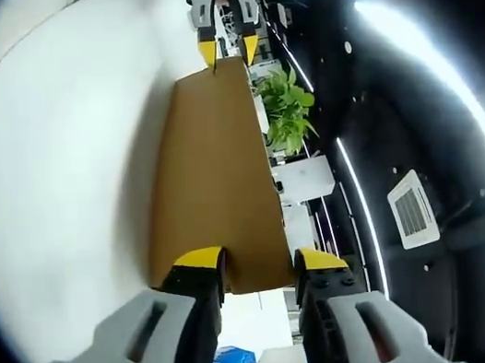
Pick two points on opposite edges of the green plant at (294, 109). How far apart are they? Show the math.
Physical span ≈ 18.6 cm
Edges: (268, 117), (312, 105)
Span in pixels = √((312 − 268)² + (117 − 105)²) = 46 px
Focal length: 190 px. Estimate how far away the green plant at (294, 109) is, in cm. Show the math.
Depth = focal length × physical span / span in pixels = 190 × 18.6 / 46 = 76.8 cm
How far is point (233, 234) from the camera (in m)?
0.125
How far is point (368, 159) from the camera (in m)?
3.183
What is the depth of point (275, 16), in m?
4.616
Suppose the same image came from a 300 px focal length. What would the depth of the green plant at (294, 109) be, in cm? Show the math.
Depth = focal length × physical span / span in pixels = 300 × 18.6 / 46 = 121.3 cm
